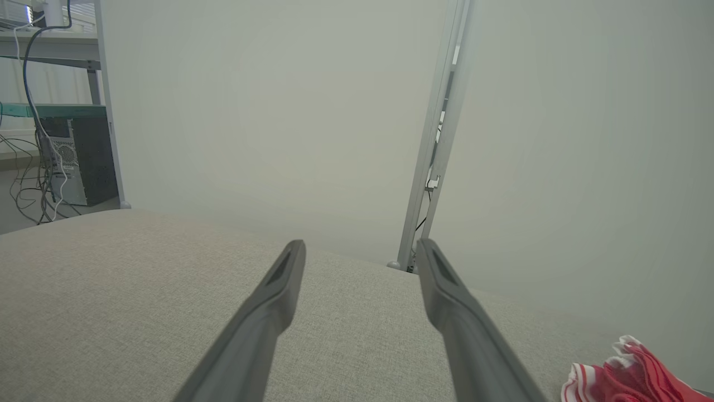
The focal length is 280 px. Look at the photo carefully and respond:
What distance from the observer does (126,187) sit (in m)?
0.906

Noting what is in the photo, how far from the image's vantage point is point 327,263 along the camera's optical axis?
480 millimetres

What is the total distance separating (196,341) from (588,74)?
0.829m

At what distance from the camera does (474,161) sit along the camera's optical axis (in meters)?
0.671

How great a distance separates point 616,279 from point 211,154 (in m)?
1.119

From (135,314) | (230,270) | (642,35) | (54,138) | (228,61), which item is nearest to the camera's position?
(135,314)

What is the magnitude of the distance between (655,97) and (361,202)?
2.245ft

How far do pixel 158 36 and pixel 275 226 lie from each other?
62.2cm

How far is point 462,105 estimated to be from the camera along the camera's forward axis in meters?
0.651

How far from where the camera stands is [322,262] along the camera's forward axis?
0.481 m

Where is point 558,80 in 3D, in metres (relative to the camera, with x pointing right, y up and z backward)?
(0.440, 0.258, -0.586)

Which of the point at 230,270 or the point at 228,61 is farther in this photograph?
the point at 228,61

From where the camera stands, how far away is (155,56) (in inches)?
29.71

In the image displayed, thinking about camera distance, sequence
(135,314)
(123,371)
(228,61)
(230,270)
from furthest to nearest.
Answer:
(228,61)
(230,270)
(135,314)
(123,371)

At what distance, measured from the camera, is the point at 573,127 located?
0.597 meters

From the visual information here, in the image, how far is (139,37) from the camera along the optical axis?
0.746 m

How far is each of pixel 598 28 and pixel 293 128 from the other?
71.9cm

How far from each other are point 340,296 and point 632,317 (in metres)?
0.775

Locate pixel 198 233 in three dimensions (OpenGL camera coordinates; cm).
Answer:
(-30.7, -6.7, -53.1)

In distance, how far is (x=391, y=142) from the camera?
2.298 ft

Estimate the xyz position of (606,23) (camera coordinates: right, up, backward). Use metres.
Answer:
(0.516, 0.364, -0.538)

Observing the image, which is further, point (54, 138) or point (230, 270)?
point (54, 138)

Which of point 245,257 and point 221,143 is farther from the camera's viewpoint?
point 221,143
